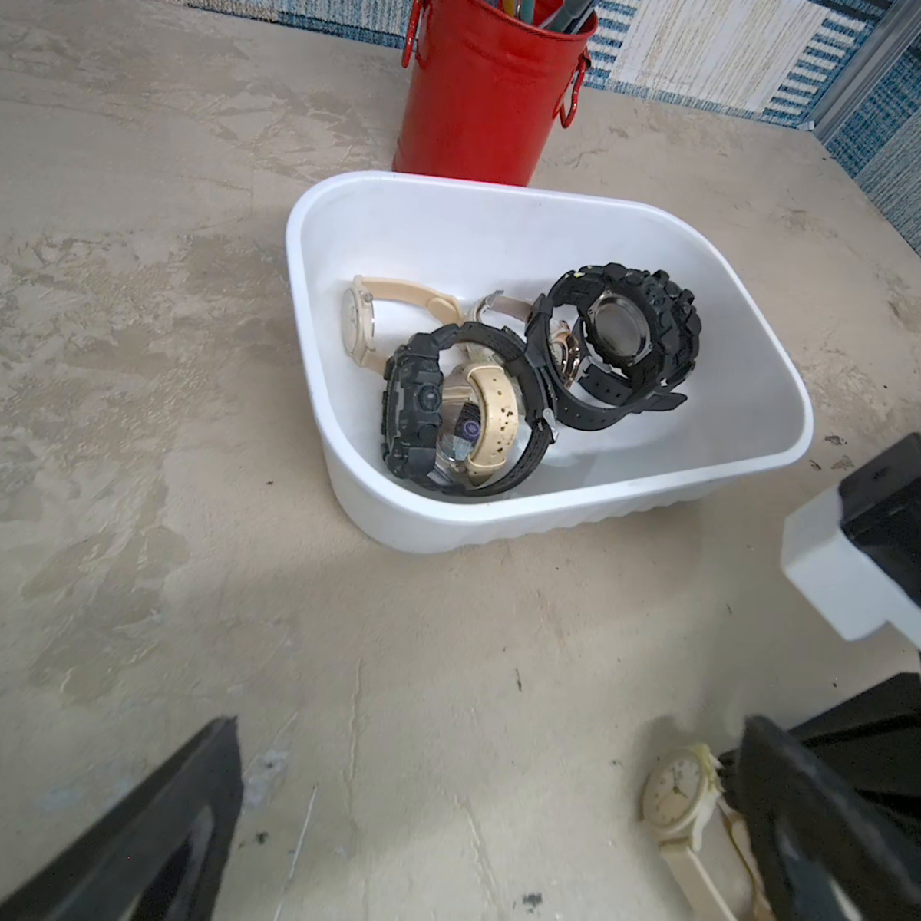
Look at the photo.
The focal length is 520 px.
Q: Which is the closer of the black watch @ [637, 311] and the cream watch @ [683, 788] to the gripper's fingertips?
A: The cream watch
Q: With the gripper fixed, is moving the storage box @ [468, 238] to the right what it would take to align them? (yes/no)
A: Yes
Q: Compared to the cream watch @ [683, 788], is the storage box @ [468, 238] down or up on screen?
A: Up
